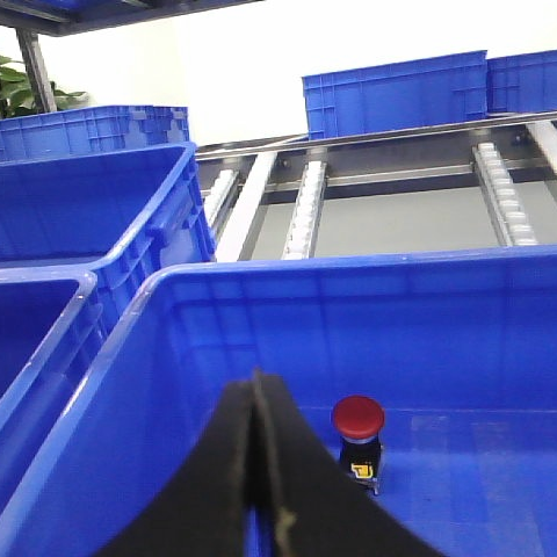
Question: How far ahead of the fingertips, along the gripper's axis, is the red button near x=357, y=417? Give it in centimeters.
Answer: 26.3

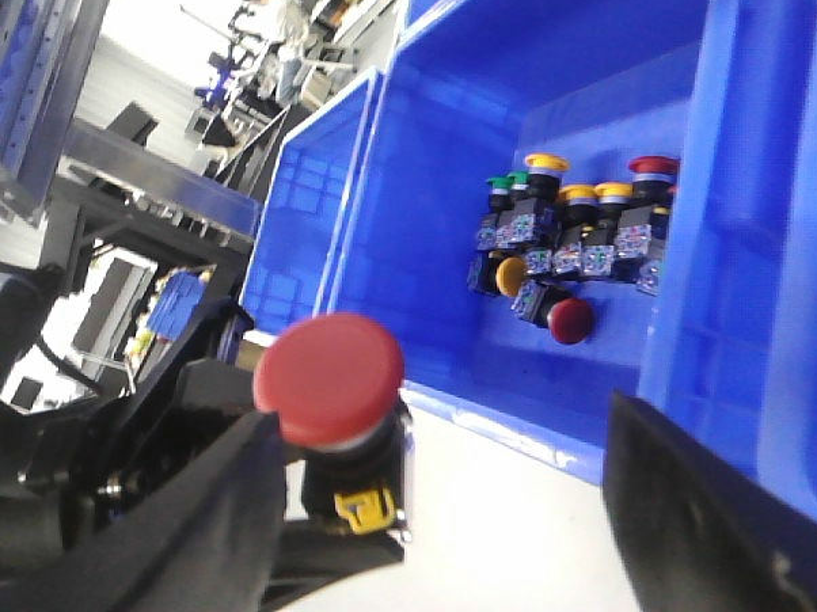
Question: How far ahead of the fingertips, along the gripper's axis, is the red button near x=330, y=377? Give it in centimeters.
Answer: 4.9

